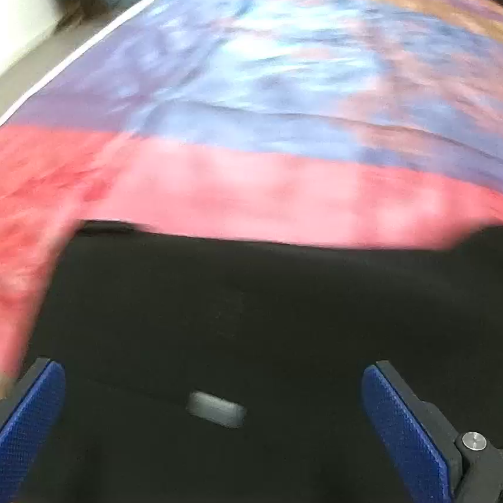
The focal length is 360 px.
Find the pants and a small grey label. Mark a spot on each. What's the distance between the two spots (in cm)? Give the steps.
Pants: at (304, 340), depth ≈ 18.6 cm
Small grey label: at (215, 409), depth ≈ 17.1 cm
Difference across the image ≈ 5.7 cm
Depth difference = 18.6 − 17.1 = 1.5 cm
Total distance = √(difference across the image² + depth difference²) = √(5.7² + 1.5²) = 5.9 cm
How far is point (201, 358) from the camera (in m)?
0.184
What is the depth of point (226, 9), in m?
0.560
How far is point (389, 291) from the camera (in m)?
0.196
